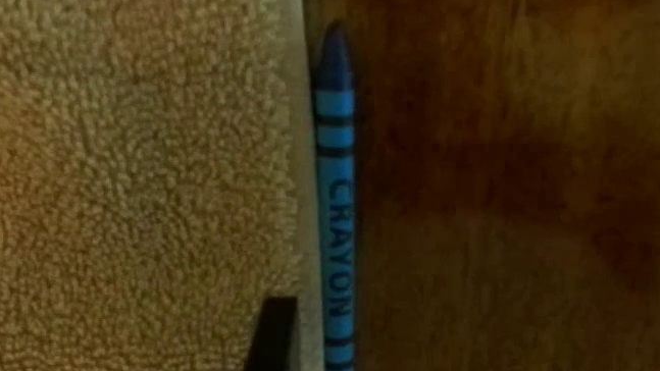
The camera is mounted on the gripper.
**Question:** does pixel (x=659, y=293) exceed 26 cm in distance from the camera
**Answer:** nope

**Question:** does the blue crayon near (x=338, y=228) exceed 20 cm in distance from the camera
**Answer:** nope

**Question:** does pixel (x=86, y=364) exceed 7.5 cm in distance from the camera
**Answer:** yep

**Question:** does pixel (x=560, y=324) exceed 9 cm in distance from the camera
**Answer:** yep

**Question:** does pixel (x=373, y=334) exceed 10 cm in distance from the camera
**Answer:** yep

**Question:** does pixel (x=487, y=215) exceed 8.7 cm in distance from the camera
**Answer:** yep

